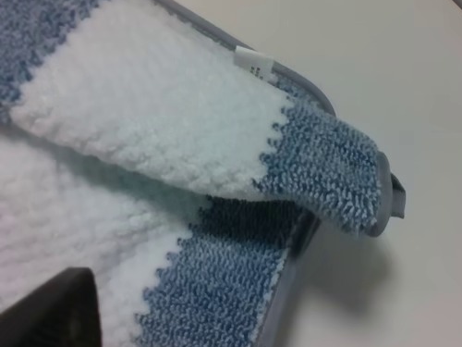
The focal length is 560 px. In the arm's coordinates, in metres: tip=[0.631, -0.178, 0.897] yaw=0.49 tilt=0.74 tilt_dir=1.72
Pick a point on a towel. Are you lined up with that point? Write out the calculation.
Towel: pixel (163, 169)
Going straight down, the gripper lands at: (209, 314)
Offset right in the picture ~ -0.023 m
Offset up in the picture ~ 0.052 m
Picture right, in the arm's axes = (cos(yaw), sin(yaw)) = (cos(0.49), sin(0.49)) = (0.882, 0.471)
Picture up, in the arm's axes = (-sin(yaw), cos(yaw)) = (-0.471, 0.882)
Move = offset right * picture right + offset up * picture up = -0.023 * (0.882, 0.471) + 0.052 * (-0.471, 0.882) = (-0.045, 0.035) m
Target = tip + move = (0.631, -0.178) + (-0.045, 0.035) = (0.586, -0.143) m
Length of the move = sqrt((-0.045)**2 + 0.035**2) = 0.057 m
Lined up (within 0.02 m)? 0.057 >= 0.02, so no
